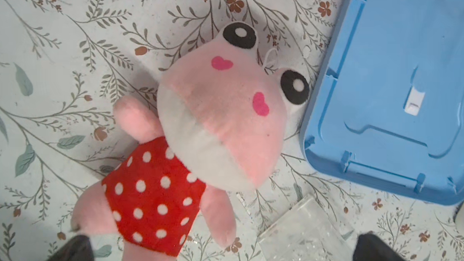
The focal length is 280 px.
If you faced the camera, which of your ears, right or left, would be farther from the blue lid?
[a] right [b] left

a

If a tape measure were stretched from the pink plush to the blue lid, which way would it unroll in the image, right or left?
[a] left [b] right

b

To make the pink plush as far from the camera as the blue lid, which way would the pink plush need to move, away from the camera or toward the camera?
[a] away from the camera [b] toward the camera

a

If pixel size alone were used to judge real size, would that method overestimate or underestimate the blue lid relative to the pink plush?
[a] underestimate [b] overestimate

a

